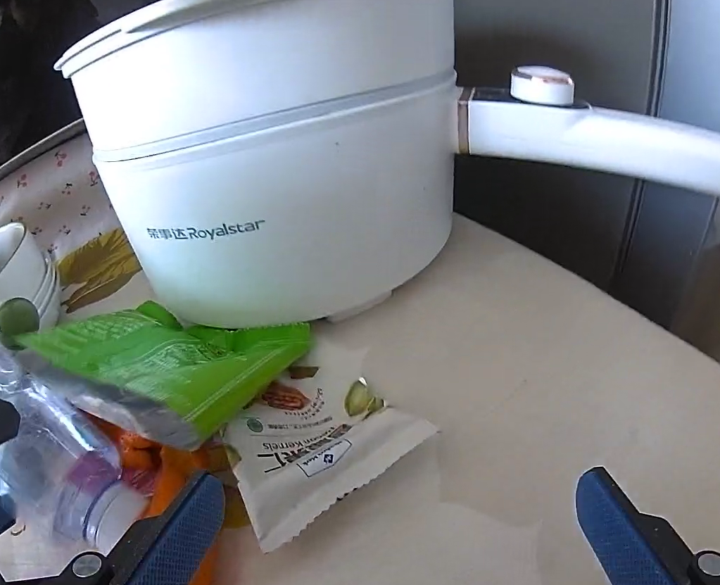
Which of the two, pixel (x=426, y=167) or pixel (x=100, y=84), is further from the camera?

Pixel (x=426, y=167)

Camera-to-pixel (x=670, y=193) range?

27 centimeters

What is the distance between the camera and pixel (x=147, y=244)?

21 centimeters

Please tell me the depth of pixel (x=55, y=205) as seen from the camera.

36 centimeters

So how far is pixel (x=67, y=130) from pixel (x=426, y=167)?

34 centimeters

